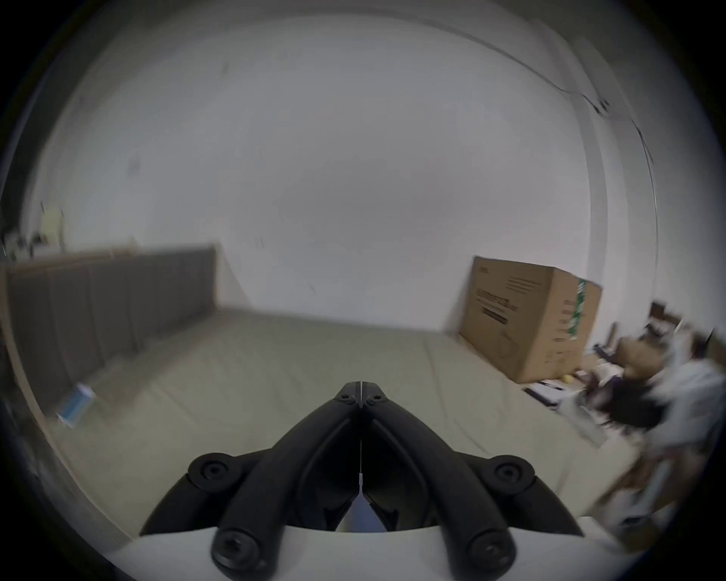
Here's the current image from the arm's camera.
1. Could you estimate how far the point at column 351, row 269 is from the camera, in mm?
Approximately 1152 mm
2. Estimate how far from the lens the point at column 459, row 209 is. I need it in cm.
Approximately 112.9 cm
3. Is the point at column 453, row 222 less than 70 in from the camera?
Yes
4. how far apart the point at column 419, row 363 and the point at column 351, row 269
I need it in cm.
Approximately 60.6 cm
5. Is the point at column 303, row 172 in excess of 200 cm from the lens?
No
